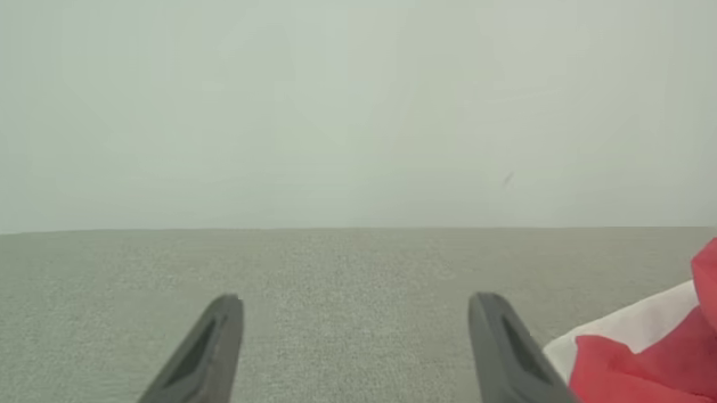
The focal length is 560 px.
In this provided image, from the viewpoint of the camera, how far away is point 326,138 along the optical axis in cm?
62.7

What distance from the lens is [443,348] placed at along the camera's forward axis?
30.1 centimetres

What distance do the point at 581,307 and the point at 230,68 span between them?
42.0cm

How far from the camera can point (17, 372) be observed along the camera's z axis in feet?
0.917

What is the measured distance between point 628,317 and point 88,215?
0.559 metres

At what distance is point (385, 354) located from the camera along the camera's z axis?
29.6 cm

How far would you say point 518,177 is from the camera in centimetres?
66.4

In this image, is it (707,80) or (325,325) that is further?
(707,80)

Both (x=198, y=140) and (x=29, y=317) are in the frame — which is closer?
(x=29, y=317)

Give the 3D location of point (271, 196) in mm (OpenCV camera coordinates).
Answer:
(-100, -5, 640)

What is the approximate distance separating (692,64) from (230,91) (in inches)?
19.92

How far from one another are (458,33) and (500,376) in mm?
562

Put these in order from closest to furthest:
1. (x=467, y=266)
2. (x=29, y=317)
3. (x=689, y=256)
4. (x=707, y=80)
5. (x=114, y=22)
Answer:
(x=29, y=317) < (x=467, y=266) < (x=689, y=256) < (x=114, y=22) < (x=707, y=80)

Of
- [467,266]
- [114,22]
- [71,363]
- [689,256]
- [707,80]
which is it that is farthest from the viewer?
[707,80]

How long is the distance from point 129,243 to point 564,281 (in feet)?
1.097

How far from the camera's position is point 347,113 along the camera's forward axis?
62.1 centimetres

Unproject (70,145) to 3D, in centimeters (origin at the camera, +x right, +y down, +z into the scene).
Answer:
(-31.0, -6.0, 60.0)

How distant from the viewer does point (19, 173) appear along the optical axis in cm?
60.3

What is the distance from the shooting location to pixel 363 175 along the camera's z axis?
2.113ft

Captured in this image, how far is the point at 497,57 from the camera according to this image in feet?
2.033

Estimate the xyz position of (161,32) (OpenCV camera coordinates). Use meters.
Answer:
(-0.197, -0.167, 0.579)

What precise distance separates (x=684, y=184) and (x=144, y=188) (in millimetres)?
640

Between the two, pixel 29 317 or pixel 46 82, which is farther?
pixel 46 82
